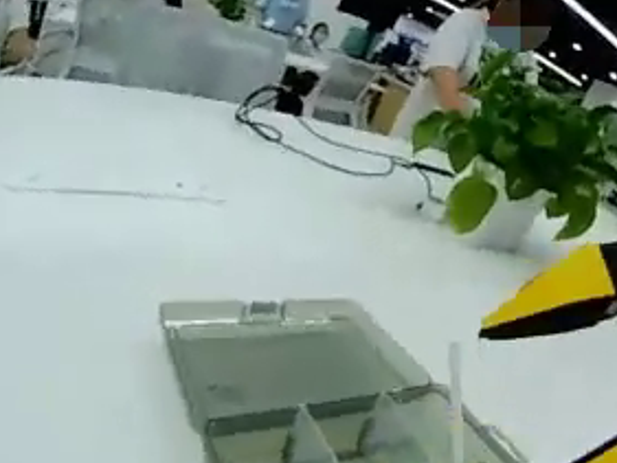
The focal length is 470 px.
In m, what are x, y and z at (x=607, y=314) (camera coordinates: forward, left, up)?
(0.130, -0.099, -0.027)

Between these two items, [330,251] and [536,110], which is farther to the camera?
[536,110]

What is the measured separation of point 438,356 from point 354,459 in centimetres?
16.1

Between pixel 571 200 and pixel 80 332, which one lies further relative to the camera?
pixel 571 200

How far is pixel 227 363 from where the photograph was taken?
0.282 meters

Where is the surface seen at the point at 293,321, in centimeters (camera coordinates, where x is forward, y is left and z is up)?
(34.3, 1.3, -6.6)

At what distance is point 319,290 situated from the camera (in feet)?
1.466

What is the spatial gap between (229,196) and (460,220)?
342mm

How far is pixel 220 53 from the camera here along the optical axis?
113.2 centimetres

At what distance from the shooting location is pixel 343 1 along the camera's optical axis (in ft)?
11.892

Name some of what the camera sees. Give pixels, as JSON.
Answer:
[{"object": "thin clear divider", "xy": [451, 404]}, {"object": "clear plastic box", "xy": [319, 428]}]

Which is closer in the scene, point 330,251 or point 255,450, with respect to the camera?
point 255,450

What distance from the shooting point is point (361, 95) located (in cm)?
318.4

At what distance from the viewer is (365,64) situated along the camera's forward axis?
120.73 inches

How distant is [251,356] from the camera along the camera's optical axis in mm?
295

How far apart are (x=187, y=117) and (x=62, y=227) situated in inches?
20.61

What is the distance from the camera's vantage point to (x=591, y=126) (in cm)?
59.5

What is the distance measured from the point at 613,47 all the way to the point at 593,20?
0.464 m
